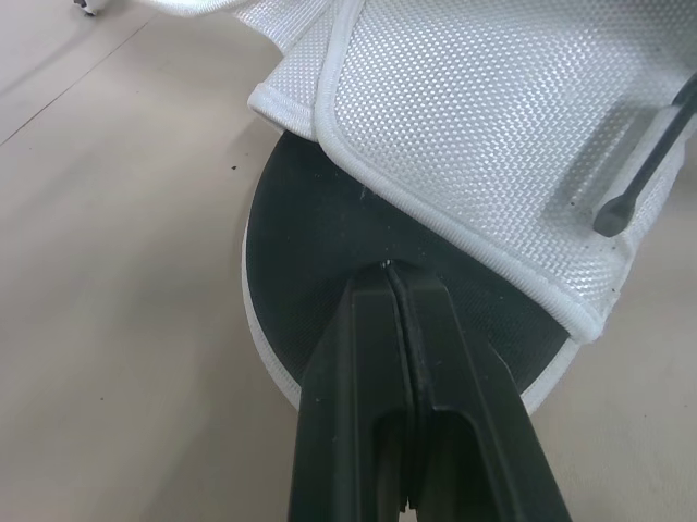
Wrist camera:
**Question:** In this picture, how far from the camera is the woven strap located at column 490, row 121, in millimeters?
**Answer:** 98 mm.

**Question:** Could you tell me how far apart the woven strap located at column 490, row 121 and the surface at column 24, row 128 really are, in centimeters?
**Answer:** 18.8 cm.

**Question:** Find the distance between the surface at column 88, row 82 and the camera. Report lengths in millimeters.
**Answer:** 189 mm.

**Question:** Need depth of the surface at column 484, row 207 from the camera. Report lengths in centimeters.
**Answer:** 9.4 cm.

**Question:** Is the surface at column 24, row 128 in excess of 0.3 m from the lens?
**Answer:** No.

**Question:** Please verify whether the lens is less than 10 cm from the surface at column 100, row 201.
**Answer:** No.

